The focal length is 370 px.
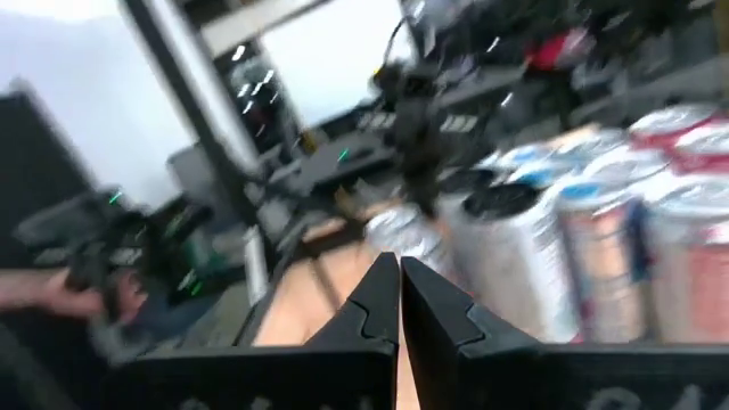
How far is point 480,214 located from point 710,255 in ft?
0.419

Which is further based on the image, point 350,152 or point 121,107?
point 121,107

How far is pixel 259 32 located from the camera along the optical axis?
3.234 metres

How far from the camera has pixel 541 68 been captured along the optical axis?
2.471m

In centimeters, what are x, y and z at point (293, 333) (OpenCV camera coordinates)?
(-12.0, 19.7, 56.4)

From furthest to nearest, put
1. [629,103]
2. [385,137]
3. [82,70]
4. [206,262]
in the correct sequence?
[629,103] > [82,70] > [206,262] > [385,137]

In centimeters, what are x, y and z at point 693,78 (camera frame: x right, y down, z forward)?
(268.2, -106.0, 305.0)

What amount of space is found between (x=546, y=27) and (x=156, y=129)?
3.178m

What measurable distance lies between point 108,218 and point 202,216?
0.941 ft

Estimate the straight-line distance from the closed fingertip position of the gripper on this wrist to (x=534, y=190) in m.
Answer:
0.158

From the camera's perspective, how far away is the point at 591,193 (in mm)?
251

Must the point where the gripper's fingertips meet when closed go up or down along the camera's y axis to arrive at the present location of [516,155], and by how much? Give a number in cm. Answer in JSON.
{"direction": "up", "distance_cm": 6.8}

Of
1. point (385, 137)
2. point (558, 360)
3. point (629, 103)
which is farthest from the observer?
point (629, 103)

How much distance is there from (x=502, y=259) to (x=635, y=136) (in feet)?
0.716

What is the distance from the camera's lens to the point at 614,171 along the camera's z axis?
285mm

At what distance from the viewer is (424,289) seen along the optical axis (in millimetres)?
80

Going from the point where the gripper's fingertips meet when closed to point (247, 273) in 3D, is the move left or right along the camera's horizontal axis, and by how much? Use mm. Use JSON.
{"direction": "left", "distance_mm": 260}

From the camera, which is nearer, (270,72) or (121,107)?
(121,107)

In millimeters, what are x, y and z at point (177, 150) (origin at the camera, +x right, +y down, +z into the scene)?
(-1671, -464, 3147)

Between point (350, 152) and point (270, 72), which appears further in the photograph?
point (270, 72)

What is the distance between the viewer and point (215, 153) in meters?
0.710

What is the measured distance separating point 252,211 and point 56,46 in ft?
9.280

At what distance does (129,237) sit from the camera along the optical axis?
78.9 cm

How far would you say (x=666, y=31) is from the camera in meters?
2.006

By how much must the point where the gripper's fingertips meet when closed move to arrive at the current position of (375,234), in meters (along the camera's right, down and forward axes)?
(-0.007, 0.010, 0.247)

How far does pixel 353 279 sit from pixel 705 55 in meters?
3.939

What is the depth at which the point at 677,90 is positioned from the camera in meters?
2.975
